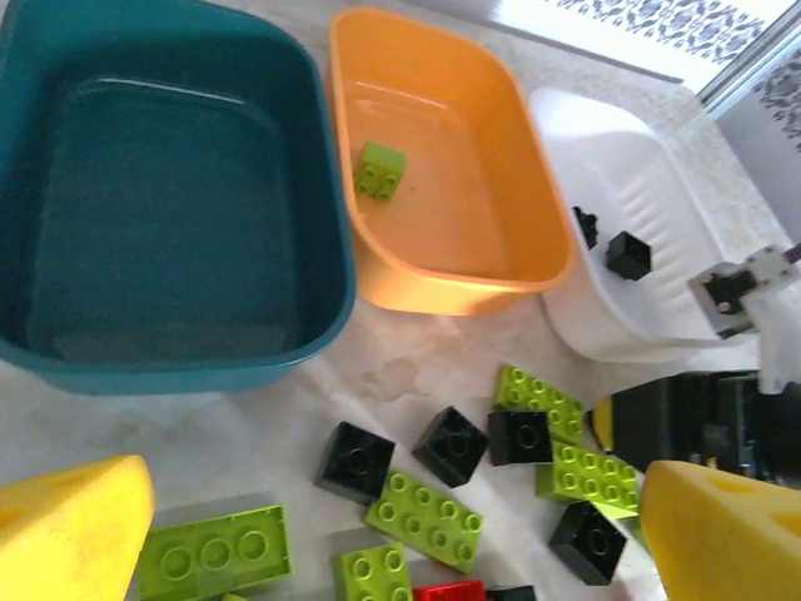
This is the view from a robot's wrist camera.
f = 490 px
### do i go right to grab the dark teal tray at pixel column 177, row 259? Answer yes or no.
no

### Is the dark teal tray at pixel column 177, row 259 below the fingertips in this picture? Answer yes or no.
no

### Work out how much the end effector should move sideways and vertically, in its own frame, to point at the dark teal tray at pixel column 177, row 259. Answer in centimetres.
left 12.7 cm; down 3.0 cm

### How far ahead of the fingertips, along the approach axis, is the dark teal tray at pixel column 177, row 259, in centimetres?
19.7 cm

